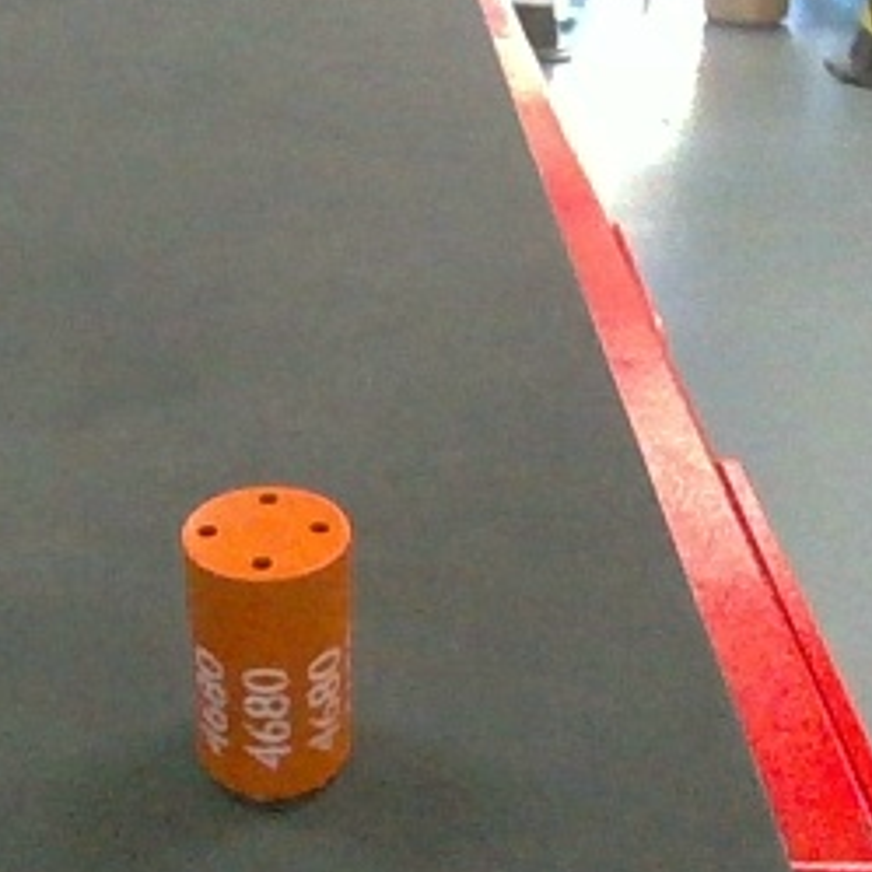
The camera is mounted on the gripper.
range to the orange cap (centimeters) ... 36.1
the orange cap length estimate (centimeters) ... 8.8
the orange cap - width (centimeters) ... 4.2
